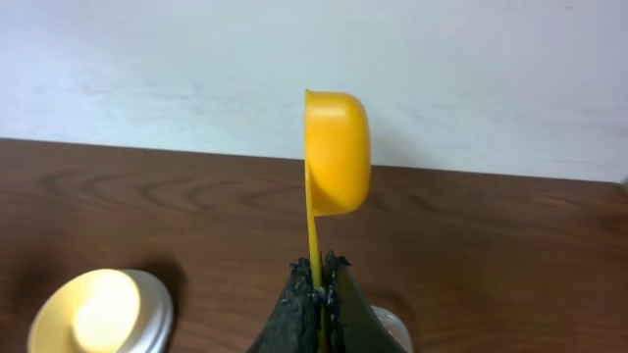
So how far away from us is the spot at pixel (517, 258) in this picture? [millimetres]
511

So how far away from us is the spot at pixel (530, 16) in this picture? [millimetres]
394

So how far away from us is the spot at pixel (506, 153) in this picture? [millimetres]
575

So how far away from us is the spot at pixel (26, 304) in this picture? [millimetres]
466

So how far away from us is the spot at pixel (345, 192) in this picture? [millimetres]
117

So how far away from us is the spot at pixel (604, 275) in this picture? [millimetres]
494

